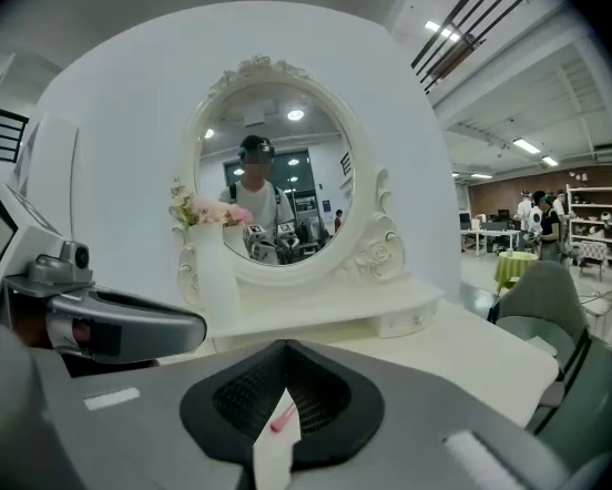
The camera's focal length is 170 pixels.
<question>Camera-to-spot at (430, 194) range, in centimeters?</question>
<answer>49.7 cm</answer>
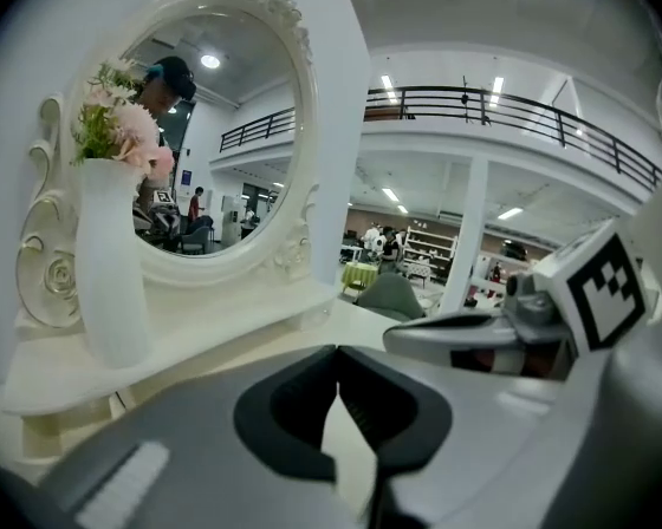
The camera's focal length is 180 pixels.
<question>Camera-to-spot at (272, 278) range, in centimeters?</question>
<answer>48.3 cm</answer>
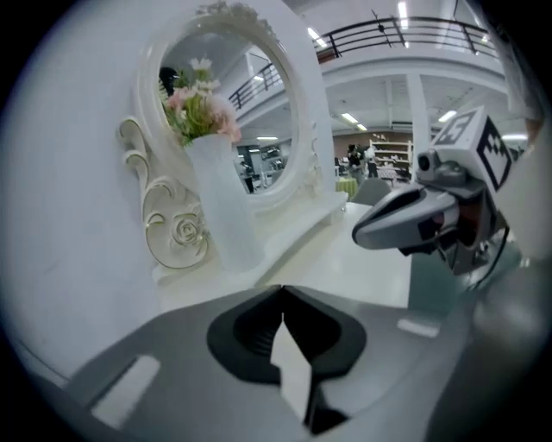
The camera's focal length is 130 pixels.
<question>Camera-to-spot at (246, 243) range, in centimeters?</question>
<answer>22.7 cm</answer>
